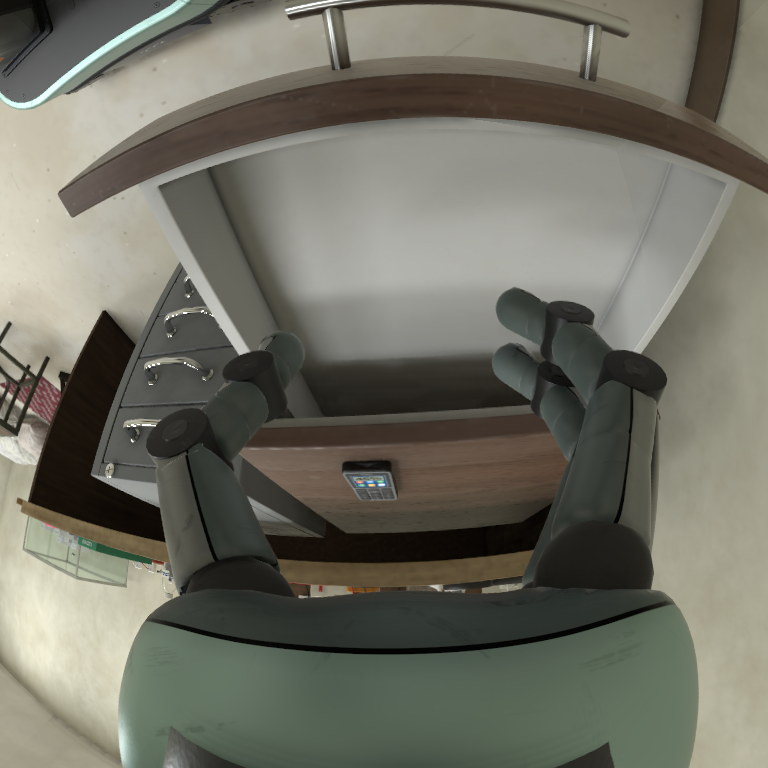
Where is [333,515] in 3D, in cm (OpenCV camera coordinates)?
(-8.7, 22.5, 55.6)

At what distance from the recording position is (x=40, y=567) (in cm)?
163.7

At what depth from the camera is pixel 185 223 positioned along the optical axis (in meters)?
0.162

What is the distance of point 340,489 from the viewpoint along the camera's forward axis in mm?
404

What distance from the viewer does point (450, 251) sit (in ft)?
0.810

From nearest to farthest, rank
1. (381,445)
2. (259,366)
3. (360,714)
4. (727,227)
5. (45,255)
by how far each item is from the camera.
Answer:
(360,714), (259,366), (381,445), (727,227), (45,255)

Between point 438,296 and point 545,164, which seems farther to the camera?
point 438,296

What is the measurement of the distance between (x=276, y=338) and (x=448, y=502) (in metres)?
0.427

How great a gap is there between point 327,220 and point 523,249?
0.496 ft

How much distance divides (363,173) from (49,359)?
182.9 centimetres

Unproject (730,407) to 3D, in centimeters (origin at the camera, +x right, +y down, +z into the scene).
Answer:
(72.3, 4.9, 45.6)

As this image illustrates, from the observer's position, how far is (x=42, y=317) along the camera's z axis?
0.874 meters

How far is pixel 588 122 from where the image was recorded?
89mm

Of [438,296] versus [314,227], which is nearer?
[314,227]

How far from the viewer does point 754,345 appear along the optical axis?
0.379 m

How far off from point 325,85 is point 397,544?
52.05 inches

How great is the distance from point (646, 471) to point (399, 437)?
0.242 metres

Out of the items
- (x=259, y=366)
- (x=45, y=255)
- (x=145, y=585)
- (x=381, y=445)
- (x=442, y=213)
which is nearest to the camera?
(x=259, y=366)

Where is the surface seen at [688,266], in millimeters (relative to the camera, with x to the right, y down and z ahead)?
(219, -84, 168)

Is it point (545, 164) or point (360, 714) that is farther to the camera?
point (545, 164)

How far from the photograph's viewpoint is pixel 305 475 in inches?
14.01

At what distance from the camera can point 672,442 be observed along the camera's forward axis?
2.163ft

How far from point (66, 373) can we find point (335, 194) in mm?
1846
